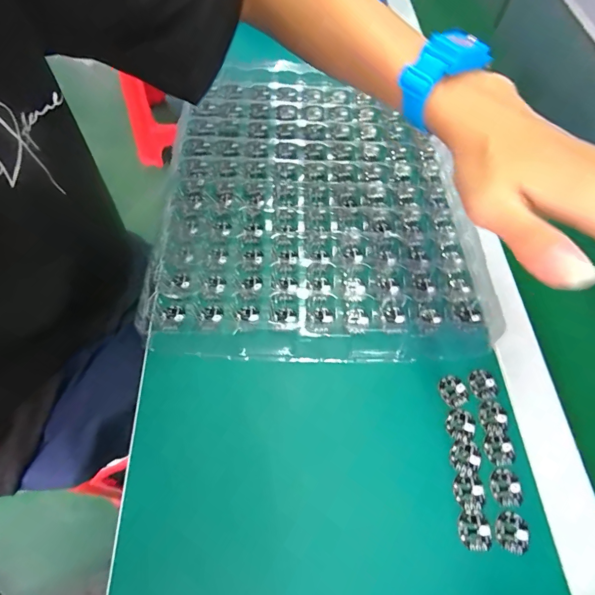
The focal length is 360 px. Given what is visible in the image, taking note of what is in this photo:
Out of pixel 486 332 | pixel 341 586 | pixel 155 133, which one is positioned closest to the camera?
pixel 341 586

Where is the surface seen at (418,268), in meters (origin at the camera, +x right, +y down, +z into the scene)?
(0.115, -0.027, 0.343)

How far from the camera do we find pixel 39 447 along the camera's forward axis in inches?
13.05

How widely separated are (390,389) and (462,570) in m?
0.124

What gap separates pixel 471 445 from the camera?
27.7cm

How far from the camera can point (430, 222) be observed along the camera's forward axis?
357 mm

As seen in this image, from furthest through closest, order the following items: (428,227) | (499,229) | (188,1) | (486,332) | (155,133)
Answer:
(155,133) → (428,227) → (486,332) → (188,1) → (499,229)

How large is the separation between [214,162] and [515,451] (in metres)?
0.386

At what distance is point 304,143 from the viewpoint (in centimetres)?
40.5

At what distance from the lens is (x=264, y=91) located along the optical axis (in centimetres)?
44.8

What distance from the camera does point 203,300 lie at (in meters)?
0.323

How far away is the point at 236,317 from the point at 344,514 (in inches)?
6.80

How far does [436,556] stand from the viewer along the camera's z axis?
243 millimetres

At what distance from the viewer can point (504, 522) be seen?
253 mm

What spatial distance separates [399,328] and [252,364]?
130 mm

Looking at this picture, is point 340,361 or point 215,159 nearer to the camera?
point 340,361

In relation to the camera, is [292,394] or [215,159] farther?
[215,159]

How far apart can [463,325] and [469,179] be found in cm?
15.7

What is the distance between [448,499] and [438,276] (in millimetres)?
185

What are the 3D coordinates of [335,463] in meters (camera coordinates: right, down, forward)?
(0.029, 0.128, 0.279)

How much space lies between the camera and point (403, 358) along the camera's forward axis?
0.304 meters

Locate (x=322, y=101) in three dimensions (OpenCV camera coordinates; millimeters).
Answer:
(30, -238, 440)

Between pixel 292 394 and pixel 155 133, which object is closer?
pixel 292 394
